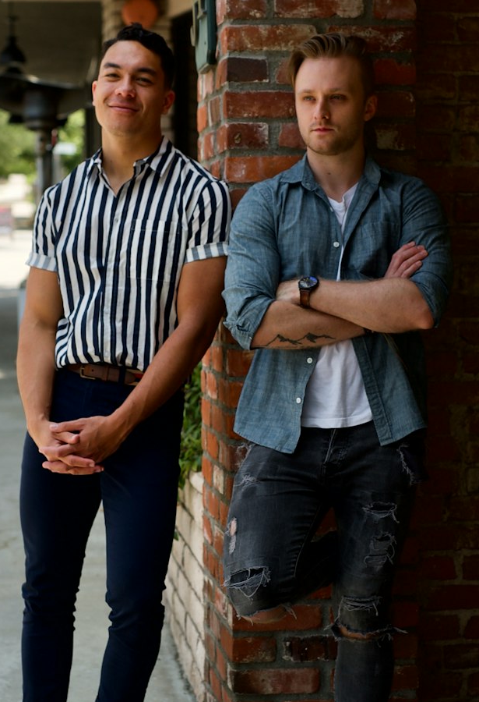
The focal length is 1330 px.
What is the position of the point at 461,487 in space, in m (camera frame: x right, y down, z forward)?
(0.64, 0.39, 3.82)

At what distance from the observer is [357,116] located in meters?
3.22

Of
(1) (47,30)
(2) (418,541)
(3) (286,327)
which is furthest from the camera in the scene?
(1) (47,30)

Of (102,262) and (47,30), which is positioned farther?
(47,30)

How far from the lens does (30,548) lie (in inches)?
139

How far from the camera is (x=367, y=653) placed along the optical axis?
3.26m

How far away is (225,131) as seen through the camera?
350cm

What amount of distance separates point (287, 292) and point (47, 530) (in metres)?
0.94

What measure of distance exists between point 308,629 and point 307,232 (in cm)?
108

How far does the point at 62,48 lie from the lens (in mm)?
17023

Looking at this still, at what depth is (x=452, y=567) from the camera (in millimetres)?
3832

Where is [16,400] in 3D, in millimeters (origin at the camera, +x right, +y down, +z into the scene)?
(-1808, 401, 10769)

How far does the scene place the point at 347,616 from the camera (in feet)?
10.6

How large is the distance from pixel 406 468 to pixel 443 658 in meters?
0.92

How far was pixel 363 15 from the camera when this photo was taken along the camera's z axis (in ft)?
11.4

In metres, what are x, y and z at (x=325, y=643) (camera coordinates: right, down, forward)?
(0.23, 0.78, 3.57)

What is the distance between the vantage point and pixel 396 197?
10.7 ft

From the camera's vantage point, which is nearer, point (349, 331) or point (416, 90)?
point (349, 331)

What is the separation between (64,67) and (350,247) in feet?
56.0

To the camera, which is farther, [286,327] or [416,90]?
[416,90]

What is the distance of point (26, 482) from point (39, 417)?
22 centimetres

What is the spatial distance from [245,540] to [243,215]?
789mm

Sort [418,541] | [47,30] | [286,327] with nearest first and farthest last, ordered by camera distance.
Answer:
[286,327] → [418,541] → [47,30]
